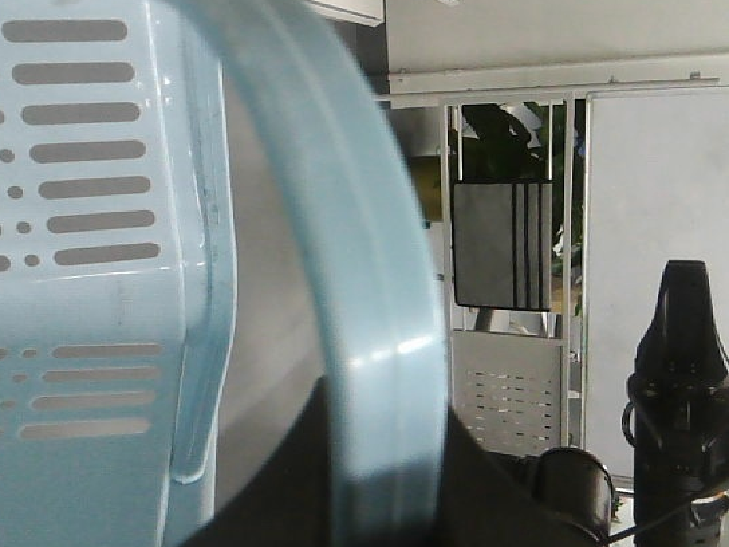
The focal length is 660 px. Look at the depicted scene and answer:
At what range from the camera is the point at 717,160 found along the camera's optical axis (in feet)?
5.626

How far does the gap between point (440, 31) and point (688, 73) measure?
2.594ft

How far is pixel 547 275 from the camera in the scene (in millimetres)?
1944

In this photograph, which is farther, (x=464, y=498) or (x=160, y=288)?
(x=160, y=288)

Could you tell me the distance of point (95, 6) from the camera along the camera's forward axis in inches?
10.59

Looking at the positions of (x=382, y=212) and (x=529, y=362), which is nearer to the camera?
(x=382, y=212)

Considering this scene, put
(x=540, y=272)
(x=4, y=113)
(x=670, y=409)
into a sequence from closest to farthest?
(x=4, y=113), (x=670, y=409), (x=540, y=272)

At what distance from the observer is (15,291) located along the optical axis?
0.947 feet

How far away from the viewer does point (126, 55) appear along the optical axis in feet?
0.877

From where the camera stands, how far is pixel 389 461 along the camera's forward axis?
8.0 centimetres

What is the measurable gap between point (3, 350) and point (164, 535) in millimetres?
114

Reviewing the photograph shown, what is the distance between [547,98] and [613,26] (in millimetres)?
282

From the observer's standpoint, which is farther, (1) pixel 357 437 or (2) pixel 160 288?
(2) pixel 160 288

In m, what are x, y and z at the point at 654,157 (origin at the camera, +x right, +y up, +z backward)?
(0.777, 0.311, -1.763)

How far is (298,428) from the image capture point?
3.80 inches

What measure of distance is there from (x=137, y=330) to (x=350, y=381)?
25.7cm

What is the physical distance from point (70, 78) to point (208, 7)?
0.203 meters

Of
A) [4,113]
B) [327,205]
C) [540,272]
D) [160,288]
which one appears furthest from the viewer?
[540,272]

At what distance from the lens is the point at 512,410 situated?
2111 mm

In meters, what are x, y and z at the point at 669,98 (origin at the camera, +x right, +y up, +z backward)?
(0.797, 0.458, -1.718)

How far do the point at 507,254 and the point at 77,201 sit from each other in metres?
1.778

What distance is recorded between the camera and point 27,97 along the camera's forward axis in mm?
259

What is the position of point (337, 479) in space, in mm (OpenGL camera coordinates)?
(-3, -25, -81)
